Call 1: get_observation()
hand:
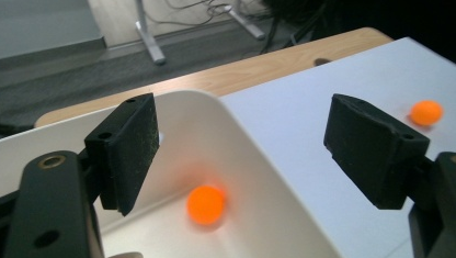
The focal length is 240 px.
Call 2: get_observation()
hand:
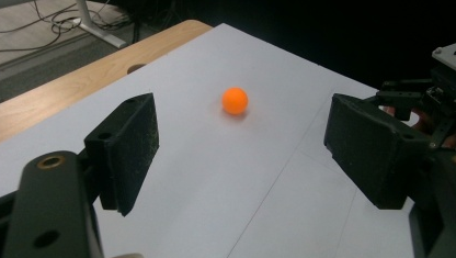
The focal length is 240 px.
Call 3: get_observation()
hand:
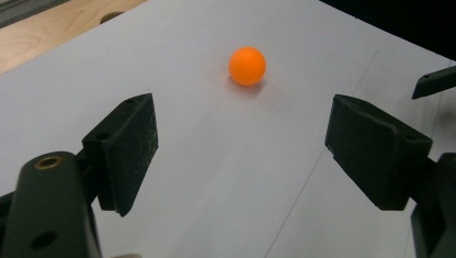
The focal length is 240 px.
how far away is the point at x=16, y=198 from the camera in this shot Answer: 2.2 in.
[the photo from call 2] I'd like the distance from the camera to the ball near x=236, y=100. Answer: 13.7 in.
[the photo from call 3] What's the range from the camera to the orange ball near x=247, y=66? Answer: 9.4 in.
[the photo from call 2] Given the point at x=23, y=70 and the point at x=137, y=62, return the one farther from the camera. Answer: The point at x=23, y=70.
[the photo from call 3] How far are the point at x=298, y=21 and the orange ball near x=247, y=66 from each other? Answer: 7.0 in.
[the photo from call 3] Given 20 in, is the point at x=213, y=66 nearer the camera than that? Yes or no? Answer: Yes.
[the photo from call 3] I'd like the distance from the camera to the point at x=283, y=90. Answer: 10.8 in.
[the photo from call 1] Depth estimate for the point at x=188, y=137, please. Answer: 9.1 in.
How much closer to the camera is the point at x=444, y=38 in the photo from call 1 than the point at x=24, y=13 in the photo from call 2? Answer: 28.5 in.
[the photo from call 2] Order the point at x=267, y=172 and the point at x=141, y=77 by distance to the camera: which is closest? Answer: The point at x=267, y=172.
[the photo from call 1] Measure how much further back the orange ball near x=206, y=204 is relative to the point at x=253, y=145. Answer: 3.8 in.
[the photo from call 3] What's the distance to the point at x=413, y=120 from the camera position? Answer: 10.9 in.
